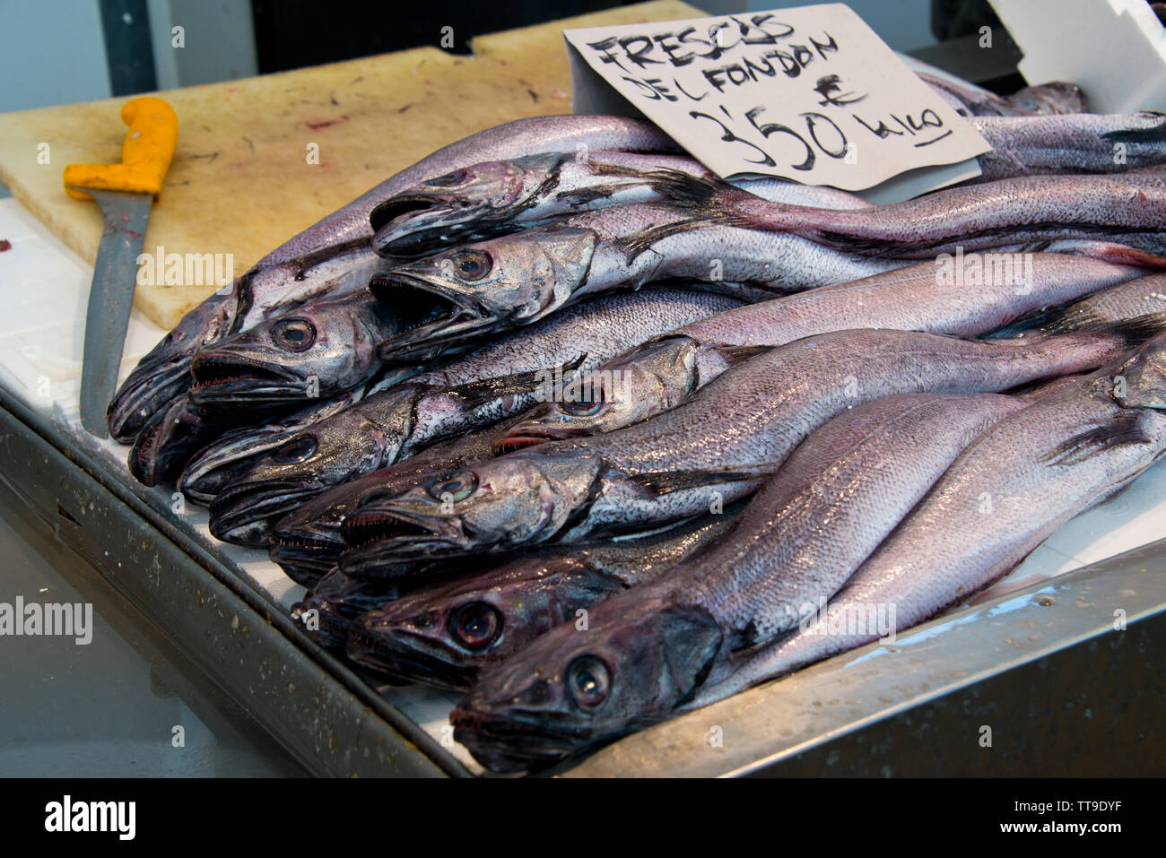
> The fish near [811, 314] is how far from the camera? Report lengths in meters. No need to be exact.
About 0.86 meters
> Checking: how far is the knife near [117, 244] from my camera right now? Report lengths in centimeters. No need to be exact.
About 106 centimeters
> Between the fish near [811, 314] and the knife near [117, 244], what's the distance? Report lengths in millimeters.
About 465 millimeters
